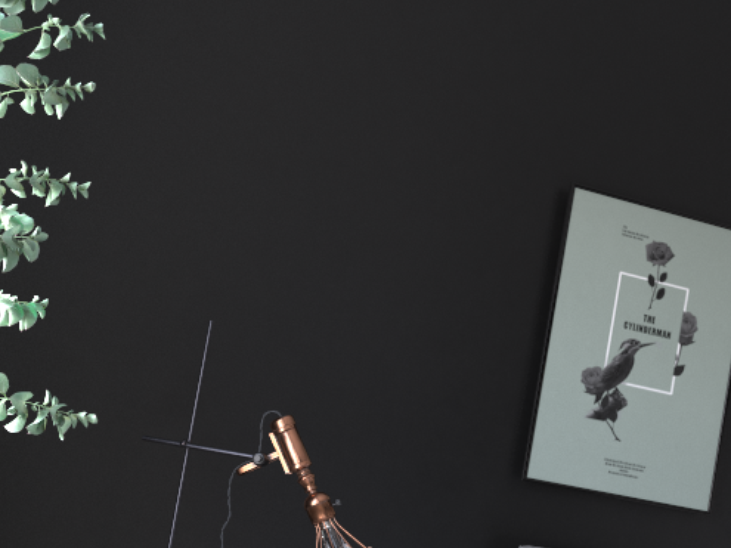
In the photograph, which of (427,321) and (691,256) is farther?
(691,256)

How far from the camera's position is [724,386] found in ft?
16.0

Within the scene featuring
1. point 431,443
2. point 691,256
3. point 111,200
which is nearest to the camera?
point 111,200

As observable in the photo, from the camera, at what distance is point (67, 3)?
167 inches

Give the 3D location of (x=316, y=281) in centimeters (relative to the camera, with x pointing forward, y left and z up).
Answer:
(442, 16, -3)

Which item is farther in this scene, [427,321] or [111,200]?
[427,321]

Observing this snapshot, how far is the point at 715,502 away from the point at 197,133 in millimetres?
2341

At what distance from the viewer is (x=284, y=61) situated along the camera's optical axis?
4.46 meters

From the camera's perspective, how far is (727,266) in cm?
492

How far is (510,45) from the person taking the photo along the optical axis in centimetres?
475

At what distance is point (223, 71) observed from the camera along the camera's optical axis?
14.4 ft

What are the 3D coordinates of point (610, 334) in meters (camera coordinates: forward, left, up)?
(4.72, -0.88, -0.22)

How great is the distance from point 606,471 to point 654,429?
0.83 ft

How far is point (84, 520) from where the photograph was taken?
13.4ft

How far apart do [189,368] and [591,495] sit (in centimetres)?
154

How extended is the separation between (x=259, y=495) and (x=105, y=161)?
3.89ft

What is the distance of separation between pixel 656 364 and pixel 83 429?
2.07 m

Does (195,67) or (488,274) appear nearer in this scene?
(195,67)

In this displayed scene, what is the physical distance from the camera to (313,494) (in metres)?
3.57

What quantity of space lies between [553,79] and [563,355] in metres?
0.99

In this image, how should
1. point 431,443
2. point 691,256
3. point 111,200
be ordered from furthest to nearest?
point 691,256 → point 431,443 → point 111,200

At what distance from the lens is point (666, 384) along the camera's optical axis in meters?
4.78

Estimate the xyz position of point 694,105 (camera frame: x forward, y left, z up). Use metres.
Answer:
(4.99, -1.23, 0.62)
